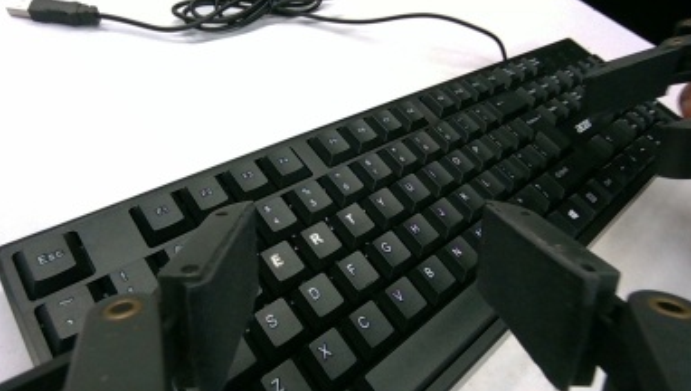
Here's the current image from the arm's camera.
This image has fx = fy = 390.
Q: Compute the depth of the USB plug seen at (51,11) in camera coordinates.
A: Somewhere near 22.4 cm.
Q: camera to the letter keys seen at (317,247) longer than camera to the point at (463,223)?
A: No.
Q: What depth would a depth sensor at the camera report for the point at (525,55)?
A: 31.6 cm from the camera.
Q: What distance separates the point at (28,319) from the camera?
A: I'd say 11.9 cm.
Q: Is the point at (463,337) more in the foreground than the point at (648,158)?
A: Yes.
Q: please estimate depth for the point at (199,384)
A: The depth is 7.4 cm.
